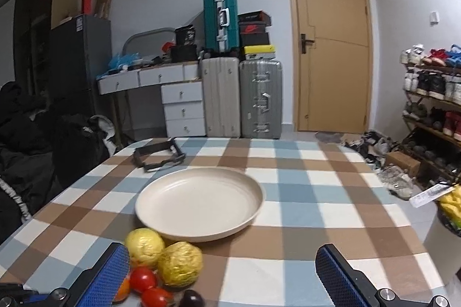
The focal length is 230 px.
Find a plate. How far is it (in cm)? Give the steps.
Location: (199, 203)
Opposite edges: (135, 204), (262, 204)
Apparent size = 262 - 135 = 127 px
Physical size ≈ 19.1 cm
Distance = focal length * physical size / apparent size = 230 * 19.1 / 127 = 34.6 cm
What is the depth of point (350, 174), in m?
0.43
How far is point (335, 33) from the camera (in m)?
1.72
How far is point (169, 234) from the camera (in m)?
0.26
